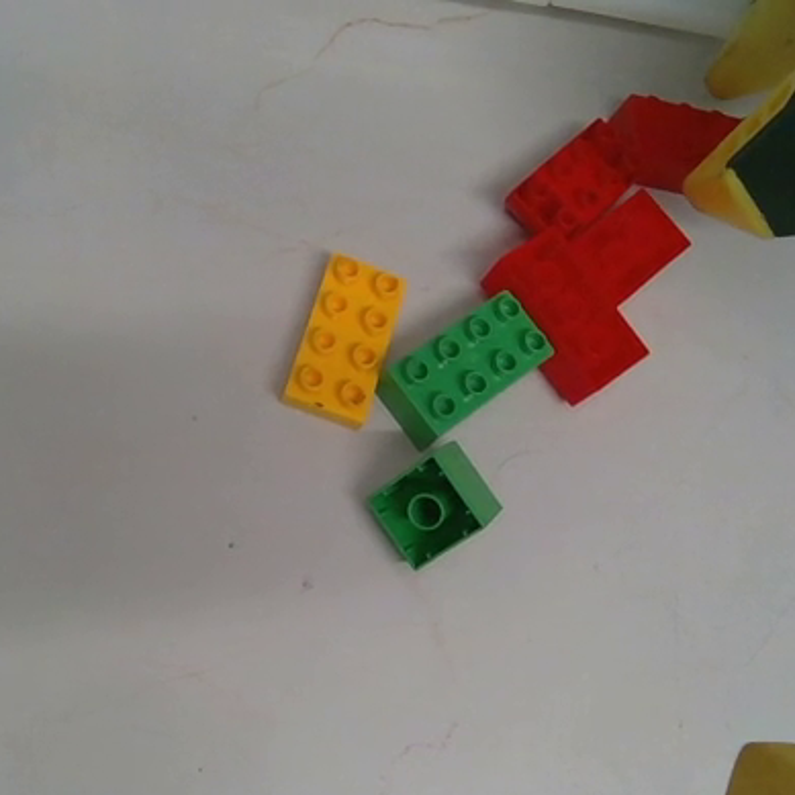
<question>If you number the objects in this photo along a horizontal line so that the yellow-orange eight-stud brick at pixel (346, 336) gets a larger number than the red group, do you start counting from the left or right?</question>
<answer>right</answer>
<question>A gripper heading camera-left to come level with the green eight-stud brick at pixel (466, 368) halts here. Which error is this, stopped short or overshot?</question>
<answer>overshot</answer>
<question>If the camera photo were rotated 360 degrees, which side of the yellow-orange eight-stud brick at pixel (346, 336) would the red group appear on: right or left?</question>
<answer>right</answer>
<question>If each object's y is its pixel distance from the top edge of the image, which is nearer zero, the small green square brick at pixel (432, 503) or the red group?</question>
<answer>the red group</answer>
